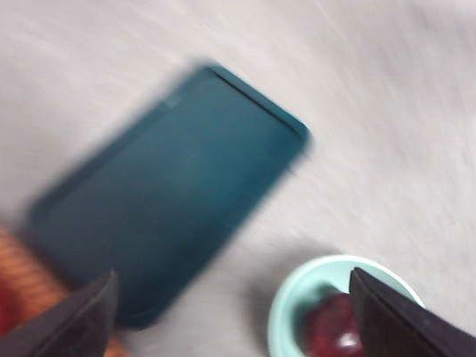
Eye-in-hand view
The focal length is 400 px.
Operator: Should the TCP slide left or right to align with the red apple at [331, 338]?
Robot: right
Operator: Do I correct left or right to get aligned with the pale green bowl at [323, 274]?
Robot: right
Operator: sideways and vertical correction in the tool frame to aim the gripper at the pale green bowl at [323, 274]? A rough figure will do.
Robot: 0.08 m to the right; 0.13 m down
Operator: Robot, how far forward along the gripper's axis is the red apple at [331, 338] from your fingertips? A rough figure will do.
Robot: around 0.13 m
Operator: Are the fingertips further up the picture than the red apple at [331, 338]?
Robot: yes
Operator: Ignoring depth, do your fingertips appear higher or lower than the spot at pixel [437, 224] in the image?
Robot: lower
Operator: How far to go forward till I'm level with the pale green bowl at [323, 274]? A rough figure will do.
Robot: around 0.20 m
